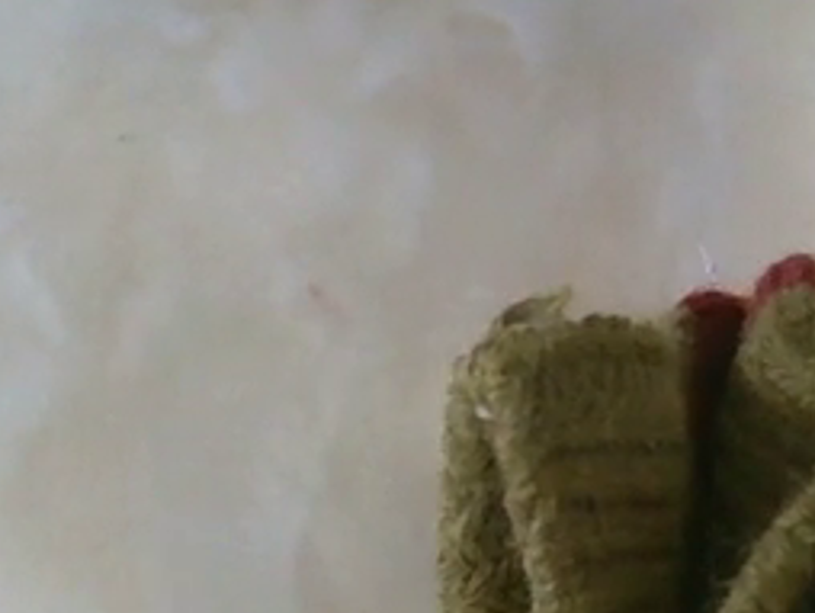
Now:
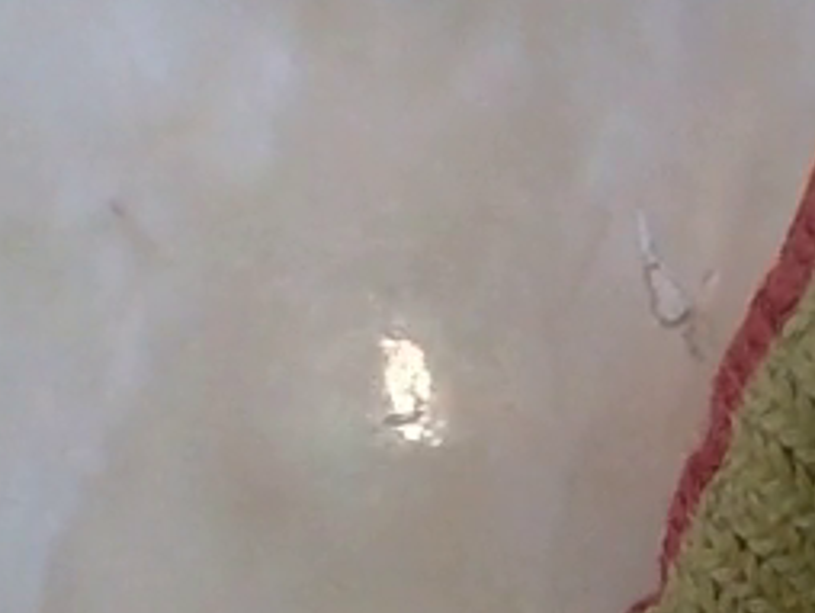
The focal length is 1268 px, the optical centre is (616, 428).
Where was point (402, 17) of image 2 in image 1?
[504, 120]
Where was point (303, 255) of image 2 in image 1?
[451, 309]
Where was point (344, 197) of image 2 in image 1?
[477, 262]
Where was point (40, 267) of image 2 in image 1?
[264, 341]
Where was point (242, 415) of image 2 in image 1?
[420, 433]
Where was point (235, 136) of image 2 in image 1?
[392, 227]
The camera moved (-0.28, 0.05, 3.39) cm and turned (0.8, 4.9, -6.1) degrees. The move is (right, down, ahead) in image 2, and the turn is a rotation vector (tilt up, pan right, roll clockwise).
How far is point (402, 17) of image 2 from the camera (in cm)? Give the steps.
Same point in image 1: (504, 120)
Lens distortion: small
Without the rotation = (504, 120) rotated by (-0.8, -4.9, 6.1) degrees = (427, 120)
Parallax in y = 120 − 17 = 103 px
Pixels from centre = 120 − 428 = -308 px
Depth = (focal length × move down − pixels from centre × move ahead) / parallax = (1268 × 0.05 − (-308) × 3.39) / 103 = (63.4 − (-1044.12)) / 103 = 1107.52 / 103 = 10.8 cm
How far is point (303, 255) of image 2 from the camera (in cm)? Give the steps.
Same point in image 1: (451, 309)
Lens distortion: small
Without the rotation = (451, 309) rotated by (-0.8, -4.9, 6.1) degrees = (353, 302)
Parallax in x = 353 − 303 = 50 px
Pixels from centre = 353 − 616 = -263 px
Depth = (focal length × move right − pixels from centre × move ahead) / parallax = (1268 × (-0.28) − (-263) × 3.39) / 50 = (-355.04 − (-891.57)) / 50 = 536.53 / 50 = 10.7 cm
